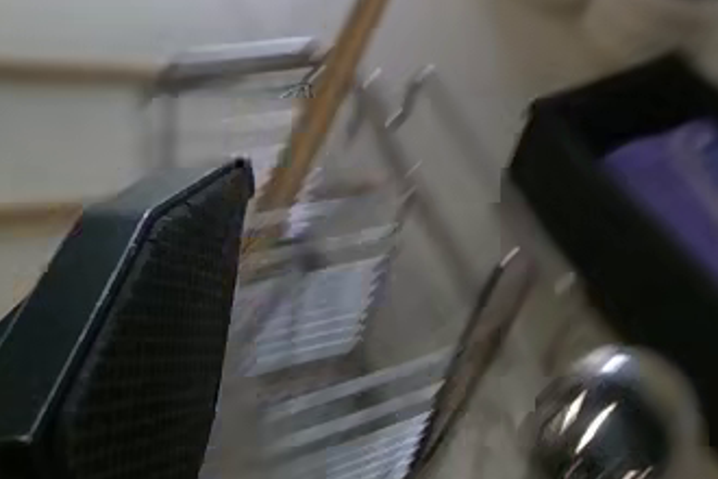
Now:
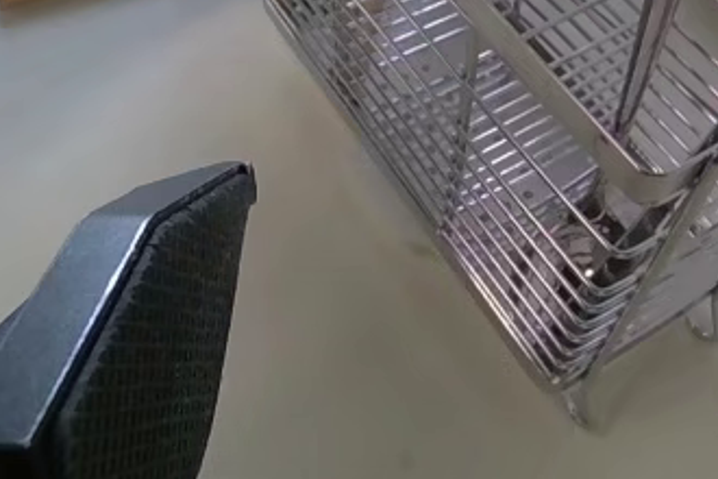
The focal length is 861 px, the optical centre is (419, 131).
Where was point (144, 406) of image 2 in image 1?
on the gripper
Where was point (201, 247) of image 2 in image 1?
on the gripper
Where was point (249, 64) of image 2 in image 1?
hidden
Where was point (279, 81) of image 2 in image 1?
hidden
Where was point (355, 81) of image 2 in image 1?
hidden
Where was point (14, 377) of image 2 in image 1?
on the gripper
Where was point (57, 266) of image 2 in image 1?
on the gripper
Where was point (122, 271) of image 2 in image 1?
on the gripper
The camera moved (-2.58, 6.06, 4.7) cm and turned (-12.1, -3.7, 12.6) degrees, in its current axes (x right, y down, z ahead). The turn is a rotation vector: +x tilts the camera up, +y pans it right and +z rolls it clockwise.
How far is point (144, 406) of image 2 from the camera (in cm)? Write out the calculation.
Match in image 1: it moves with the camera, so can't triangulate
Depth by eye ≈ 6.8 cm
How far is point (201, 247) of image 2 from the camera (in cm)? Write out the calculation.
Match in image 1: it moves with the camera, so can't triangulate
Depth by eye ≈ 8.2 cm
